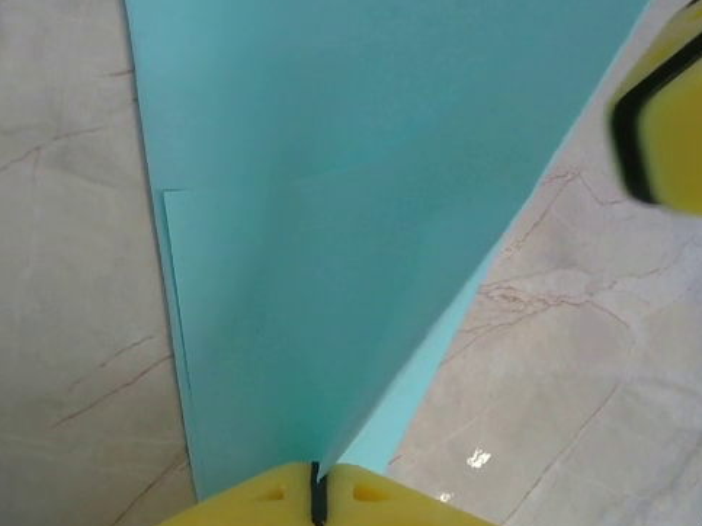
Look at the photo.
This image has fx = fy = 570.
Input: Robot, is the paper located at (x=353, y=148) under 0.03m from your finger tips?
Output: no
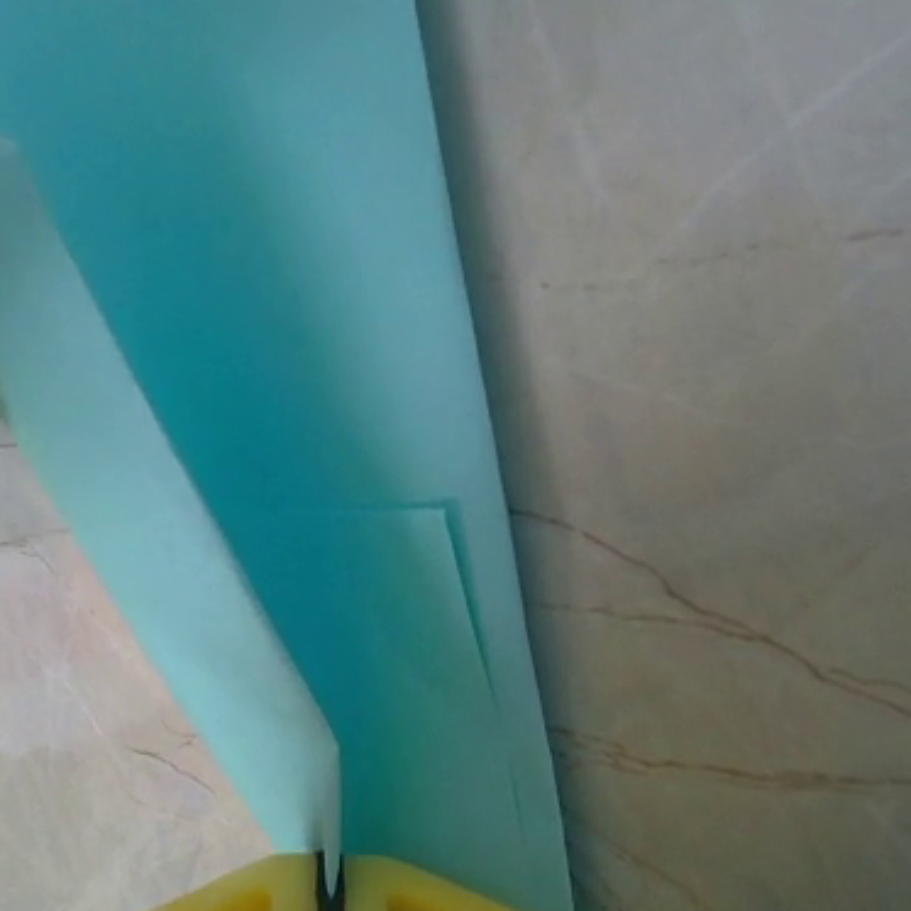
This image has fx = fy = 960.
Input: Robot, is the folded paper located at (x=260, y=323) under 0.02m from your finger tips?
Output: no
